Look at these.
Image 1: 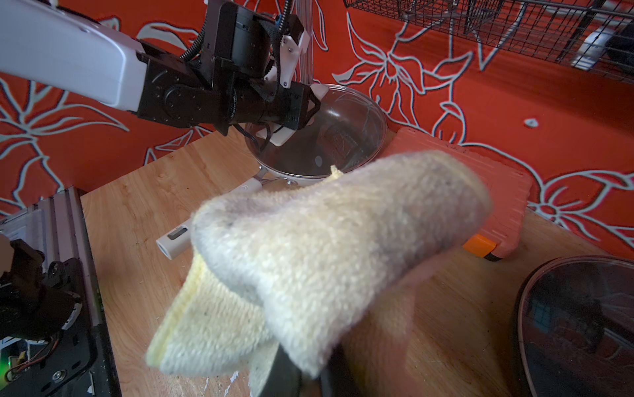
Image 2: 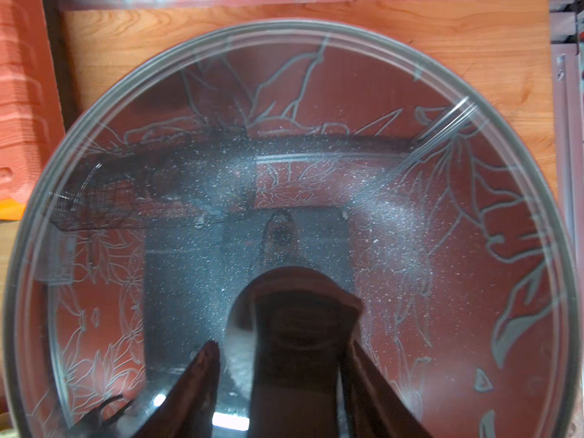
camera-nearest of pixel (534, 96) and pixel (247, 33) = pixel (247, 33)
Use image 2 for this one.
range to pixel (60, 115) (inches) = 7.4
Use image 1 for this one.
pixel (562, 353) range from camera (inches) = 11.9
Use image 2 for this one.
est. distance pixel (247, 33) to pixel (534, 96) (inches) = 10.5
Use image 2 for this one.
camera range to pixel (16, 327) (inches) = 5.2
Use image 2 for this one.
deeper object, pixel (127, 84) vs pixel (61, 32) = pixel (61, 32)
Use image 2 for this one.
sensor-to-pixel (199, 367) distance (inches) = 2.9
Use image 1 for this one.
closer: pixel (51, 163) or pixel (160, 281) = pixel (160, 281)
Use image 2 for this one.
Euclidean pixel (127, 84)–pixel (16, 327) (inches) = 5.7
